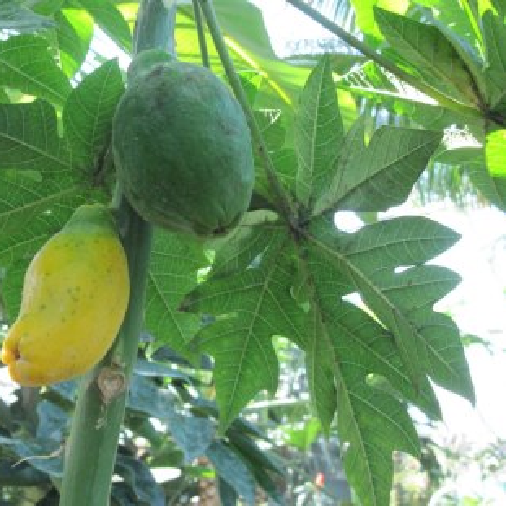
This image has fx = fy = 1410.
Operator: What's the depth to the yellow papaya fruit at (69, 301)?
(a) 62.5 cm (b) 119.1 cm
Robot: (b) 119.1 cm
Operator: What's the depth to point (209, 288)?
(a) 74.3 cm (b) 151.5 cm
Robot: (b) 151.5 cm
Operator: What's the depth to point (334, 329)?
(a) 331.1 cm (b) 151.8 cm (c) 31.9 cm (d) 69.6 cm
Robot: (b) 151.8 cm
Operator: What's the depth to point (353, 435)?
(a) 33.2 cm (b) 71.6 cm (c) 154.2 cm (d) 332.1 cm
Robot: (c) 154.2 cm
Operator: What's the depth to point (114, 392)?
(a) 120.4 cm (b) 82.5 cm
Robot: (a) 120.4 cm
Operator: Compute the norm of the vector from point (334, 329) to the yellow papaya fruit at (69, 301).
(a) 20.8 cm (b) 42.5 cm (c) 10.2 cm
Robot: (b) 42.5 cm
